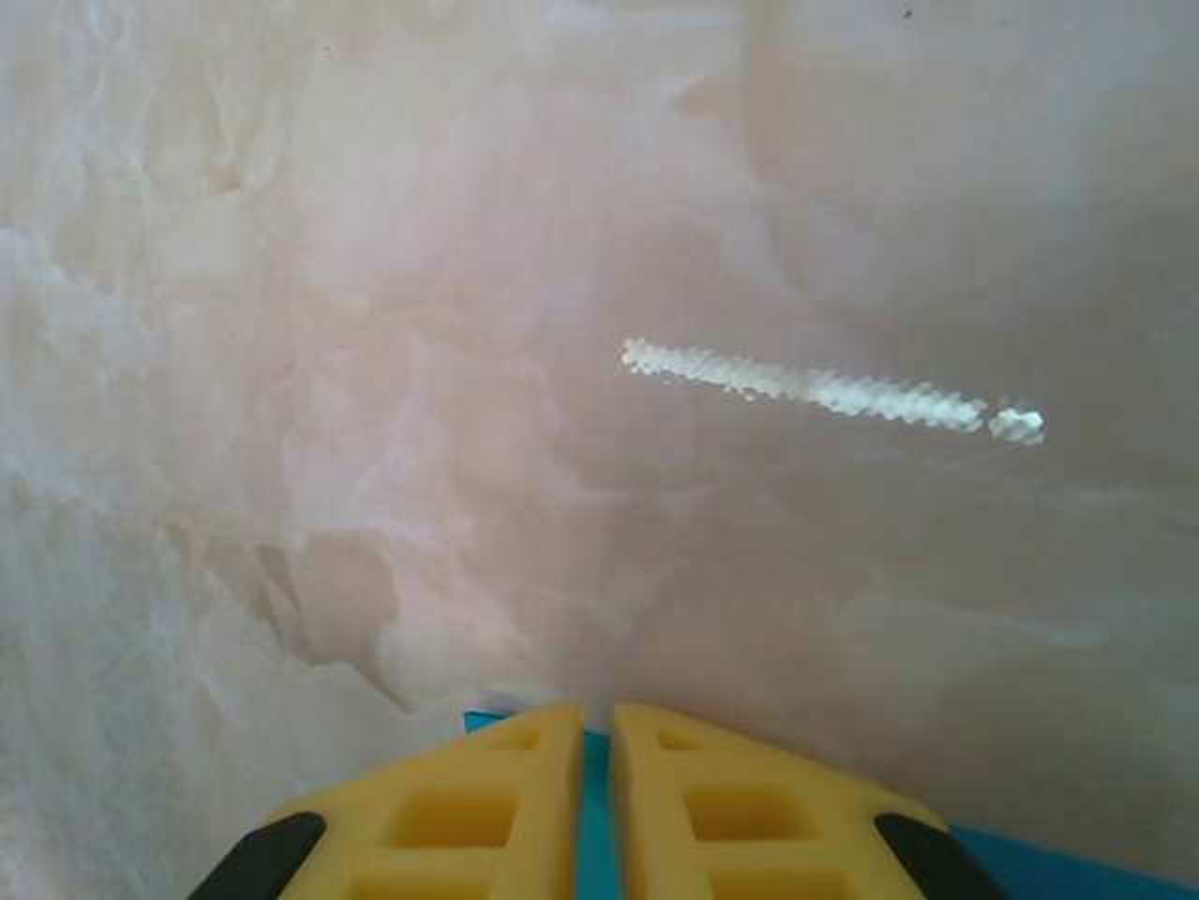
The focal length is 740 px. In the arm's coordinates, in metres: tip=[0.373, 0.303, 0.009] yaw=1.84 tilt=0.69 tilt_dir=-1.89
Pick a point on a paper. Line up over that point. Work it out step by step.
Paper: pixel (1106, 870)
Where the gripper would land: (610, 732)
Offset right in the image ≈ 0.053 m
Offset up in the image ≈ 0.002 m
Image right, in the arm's axes = (cos(yaw), sin(yaw)) = (cos(1.84), sin(1.84)) = (-0.266, 0.964)
Image up, in the arm's axes = (-sin(yaw), cos(yaw)) = (-0.964, -0.266)
Move = offset right × image right + offset up × image up = 0.053 × (-0.266, 0.964) + 0.002 × (-0.964, -0.266) = (-0.016, 0.051) m
Goal = tip + move = (0.373, 0.303) + (-0.016, 0.051) = (0.357, 0.354) m
Distance to move = √((-0.016)² + 0.051²) = 0.053 m
Lined up before moving (within 0.02 m)? 0.053 ≥ 0.02, so no
